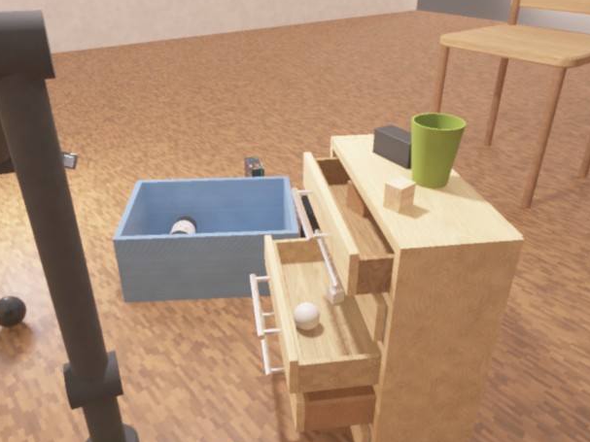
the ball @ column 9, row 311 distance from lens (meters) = 1.061
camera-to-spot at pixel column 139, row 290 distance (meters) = 1.161
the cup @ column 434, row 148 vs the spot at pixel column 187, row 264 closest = cup @ column 434, row 148
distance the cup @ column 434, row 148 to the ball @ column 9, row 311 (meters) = 0.912
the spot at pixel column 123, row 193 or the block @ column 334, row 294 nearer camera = block @ column 334, row 294
